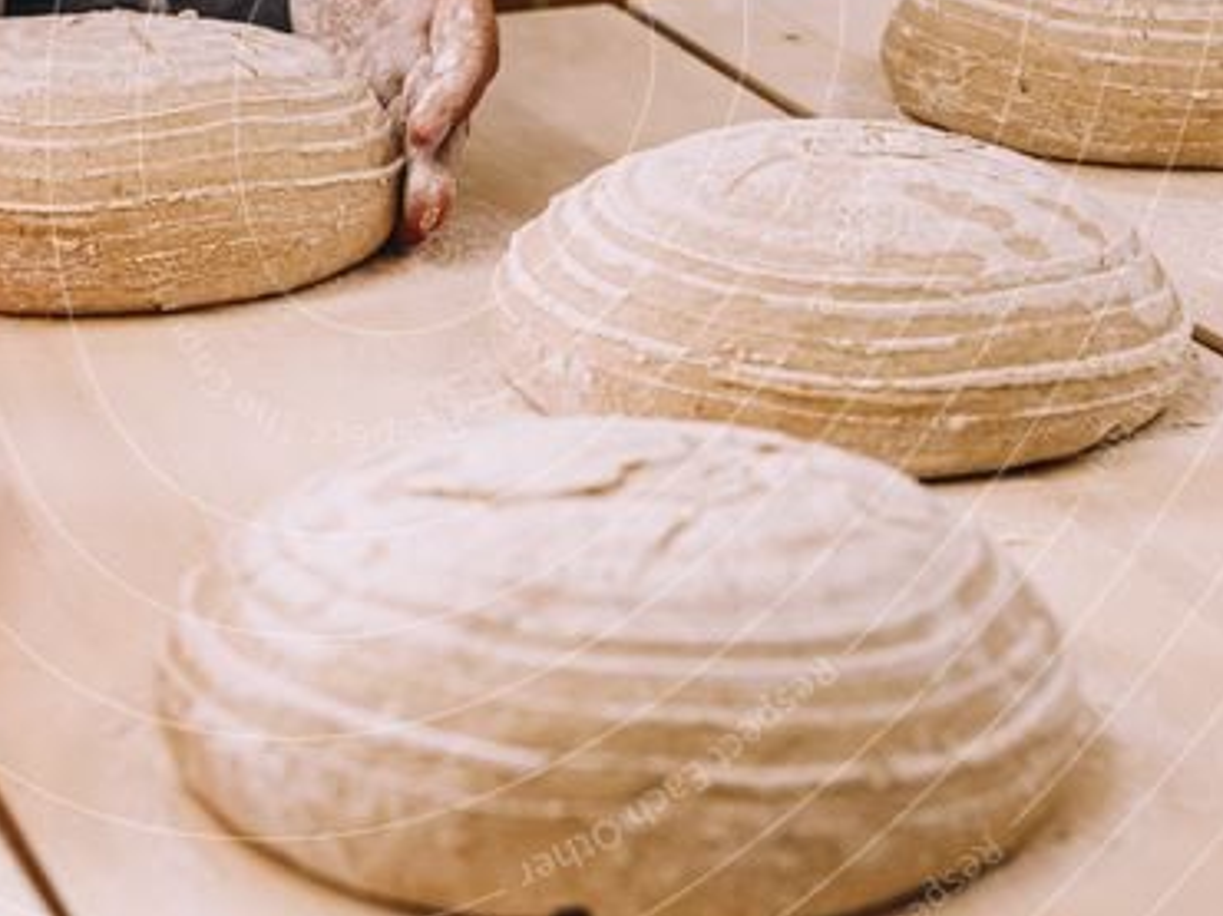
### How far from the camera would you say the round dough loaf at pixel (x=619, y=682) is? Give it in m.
1.163 m

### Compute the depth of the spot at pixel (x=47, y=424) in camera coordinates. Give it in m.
1.420 m

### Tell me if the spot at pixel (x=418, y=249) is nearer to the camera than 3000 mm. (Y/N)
Y

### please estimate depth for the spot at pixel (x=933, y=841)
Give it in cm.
116.5 cm

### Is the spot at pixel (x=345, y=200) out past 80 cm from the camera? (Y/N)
Y

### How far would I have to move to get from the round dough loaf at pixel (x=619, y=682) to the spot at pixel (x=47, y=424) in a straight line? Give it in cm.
31.4 cm

